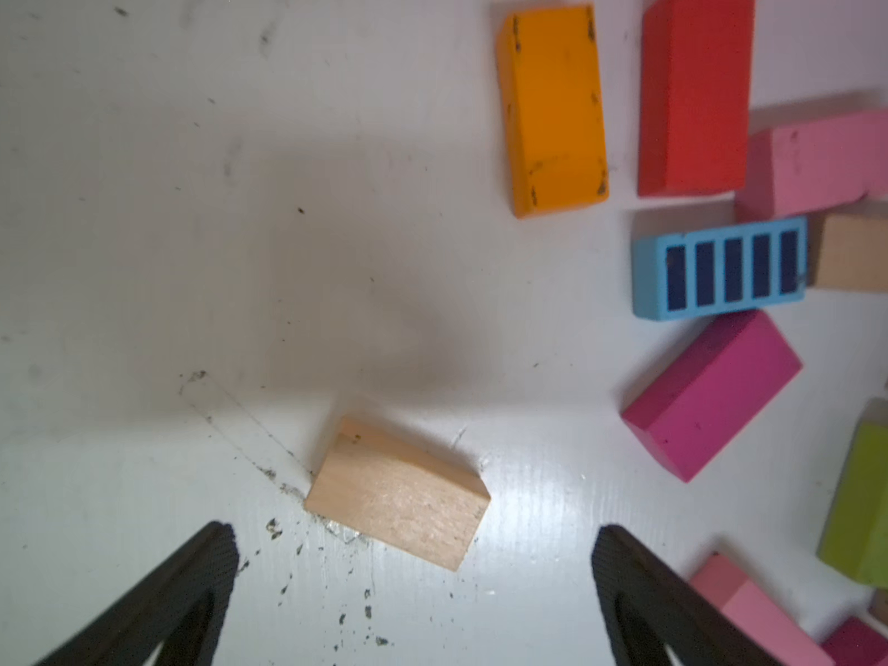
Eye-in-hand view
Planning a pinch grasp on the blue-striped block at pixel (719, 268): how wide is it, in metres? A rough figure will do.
About 0.03 m across.
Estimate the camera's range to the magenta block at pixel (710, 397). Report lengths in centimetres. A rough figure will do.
That's 13 cm.
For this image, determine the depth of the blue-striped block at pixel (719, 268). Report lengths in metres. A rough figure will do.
0.13 m from the camera.
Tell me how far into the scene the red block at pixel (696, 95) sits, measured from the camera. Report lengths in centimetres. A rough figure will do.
The depth is 12 cm.
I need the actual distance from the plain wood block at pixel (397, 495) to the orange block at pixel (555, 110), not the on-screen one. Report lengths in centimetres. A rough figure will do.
Somewhere around 13 cm.
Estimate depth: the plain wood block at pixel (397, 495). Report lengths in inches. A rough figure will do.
It's about 5 in away.
